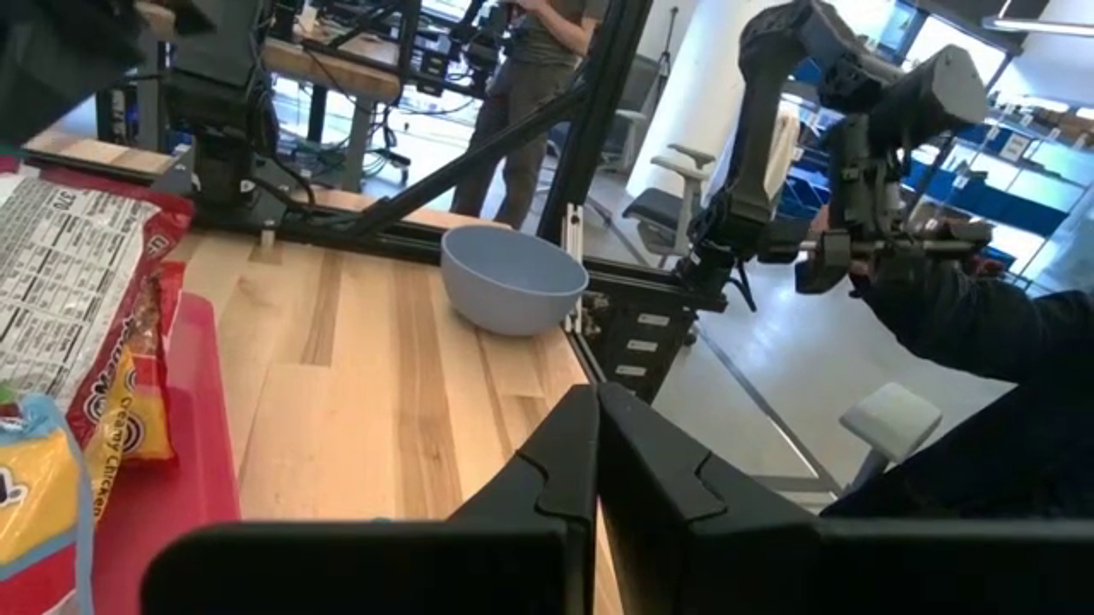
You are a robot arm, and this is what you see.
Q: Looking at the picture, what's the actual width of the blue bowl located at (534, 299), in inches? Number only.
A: 5.2
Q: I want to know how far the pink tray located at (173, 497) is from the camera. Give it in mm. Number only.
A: 292
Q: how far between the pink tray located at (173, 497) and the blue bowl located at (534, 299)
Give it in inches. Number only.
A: 11.8
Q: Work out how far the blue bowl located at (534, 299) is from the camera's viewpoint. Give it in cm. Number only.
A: 50.0
